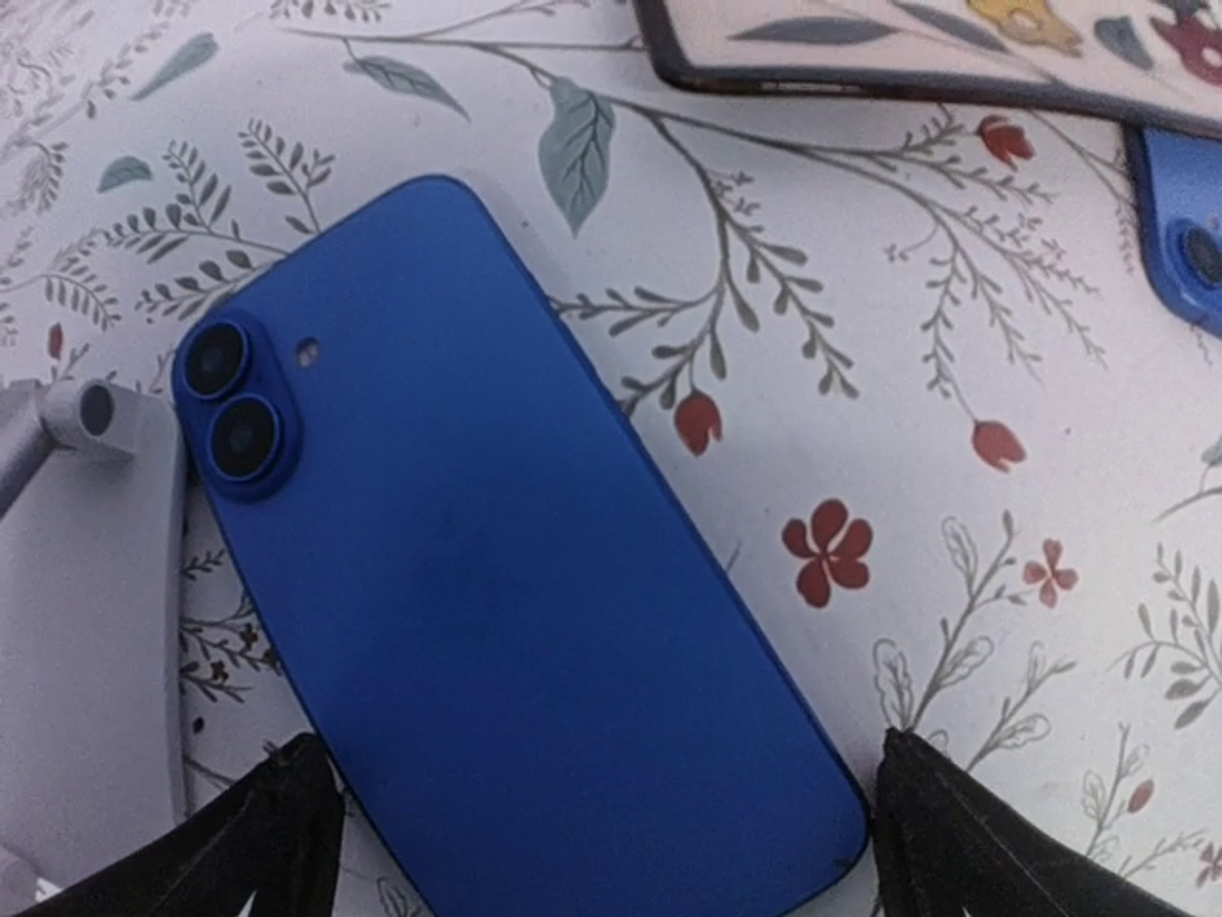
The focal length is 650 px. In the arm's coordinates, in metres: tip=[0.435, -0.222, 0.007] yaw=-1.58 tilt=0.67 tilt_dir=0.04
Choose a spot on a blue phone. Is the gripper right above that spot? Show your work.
Blue phone: pixel (545, 692)
Going straight down, the gripper lands at: (607, 778)
Offset right in the picture ≈ -0.009 m
Offset up in the picture ≈ 0.014 m
Picture right, in the arm's axes = (cos(yaw), sin(yaw)) = (cos(-1.58), sin(-1.58)) = (-0.009, -1.000)
Picture up, in the arm's axes = (-sin(yaw), cos(yaw)) = (1.000, -0.009)
Move = offset right · picture right + offset up · picture up = -0.009 · (-0.009, -1.000) + 0.014 · (1.000, -0.009) = (0.014, 0.009) m
Goal = tip + move = (0.435, -0.222) + (0.014, 0.009) = (0.449, -0.213) m
Distance to move = √(0.014² + 0.009²) = 0.017 m
Lined up (within 0.02 m)? 0.017 < 0.02, so yes
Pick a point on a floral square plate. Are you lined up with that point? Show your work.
Floral square plate: pixel (1114, 58)
Going straight down, the gripper lands at: (607, 778)
Offset right in the picture ≈ 0.133 m
Offset up in the picture ≈ 0.153 m
Picture right, in the arm's axes = (cos(yaw), sin(yaw)) = (cos(-1.58), sin(-1.58)) = (-0.009, -1.000)
Picture up, in the arm's axes = (-sin(yaw), cos(yaw)) = (1.000, -0.009)
Move = offset right · picture right + offset up · picture up = 0.133 · (-0.009, -1.000) + 0.153 · (1.000, -0.009) = (0.152, -0.134) m
Goal = tip + move = (0.435, -0.222) + (0.152, -0.134) = (0.587, -0.356) m
Distance to move = √(0.152² + (-0.134)²) = 0.203 m
Lined up (within 0.02 m)? 0.203 ≥ 0.02, so no
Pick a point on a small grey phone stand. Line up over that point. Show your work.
Small grey phone stand: pixel (90, 449)
Going straight down, the gripper lands at: (607, 778)
Offset right in the picture ≈ -0.098 m
Offset up in the picture ≈ 0.051 m
Picture right, in the arm's axes = (cos(yaw), sin(yaw)) = (cos(-1.58), sin(-1.58)) = (-0.009, -1.000)
Picture up, in the arm's axes = (-sin(yaw), cos(yaw)) = (1.000, -0.009)
Move = offset right · picture right + offset up · picture up = -0.098 · (-0.009, -1.000) + 0.051 · (1.000, -0.009) = (0.052, 0.098) m
Goal = tip + move = (0.435, -0.222) + (0.052, 0.098) = (0.487, -0.124) m
Distance to move = √(0.052² + 0.098²) = 0.111 m
Lined up before the move (within 0.02 m)? 0.111 ≥ 0.02, so no
